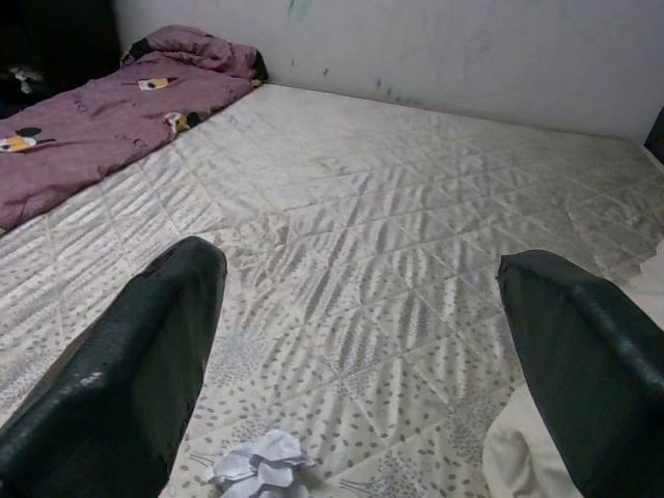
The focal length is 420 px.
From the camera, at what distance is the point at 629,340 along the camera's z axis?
63mm

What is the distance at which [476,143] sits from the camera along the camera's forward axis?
1.168 m

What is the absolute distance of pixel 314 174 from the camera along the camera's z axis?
0.948 m

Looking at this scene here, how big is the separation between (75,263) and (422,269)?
21.87 inches

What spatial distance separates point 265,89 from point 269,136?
1.239ft

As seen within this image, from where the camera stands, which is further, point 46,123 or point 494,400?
point 46,123

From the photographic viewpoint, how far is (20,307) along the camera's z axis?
58.3cm

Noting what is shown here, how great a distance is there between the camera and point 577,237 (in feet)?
2.730

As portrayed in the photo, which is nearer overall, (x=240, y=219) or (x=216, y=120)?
(x=240, y=219)

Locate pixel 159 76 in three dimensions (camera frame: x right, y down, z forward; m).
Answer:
(-0.541, -0.536, 1.330)

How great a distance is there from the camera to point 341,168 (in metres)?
0.981

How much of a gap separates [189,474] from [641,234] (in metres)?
0.918

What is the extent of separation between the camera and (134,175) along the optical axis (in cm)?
89.6

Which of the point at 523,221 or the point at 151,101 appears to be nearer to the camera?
the point at 523,221

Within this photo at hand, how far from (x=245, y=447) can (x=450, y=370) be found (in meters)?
0.273

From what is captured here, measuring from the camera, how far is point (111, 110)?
3.628 ft

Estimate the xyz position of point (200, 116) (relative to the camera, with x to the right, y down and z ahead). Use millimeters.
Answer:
(-355, -354, 1153)

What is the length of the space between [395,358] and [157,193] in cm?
57.8

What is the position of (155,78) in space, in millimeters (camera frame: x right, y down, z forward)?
(-546, -522, 1312)

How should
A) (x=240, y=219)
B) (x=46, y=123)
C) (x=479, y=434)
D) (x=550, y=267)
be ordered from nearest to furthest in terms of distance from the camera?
(x=550, y=267), (x=479, y=434), (x=240, y=219), (x=46, y=123)

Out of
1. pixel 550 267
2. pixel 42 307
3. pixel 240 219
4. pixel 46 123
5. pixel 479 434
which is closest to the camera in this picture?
pixel 550 267

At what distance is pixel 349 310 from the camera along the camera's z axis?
616 millimetres
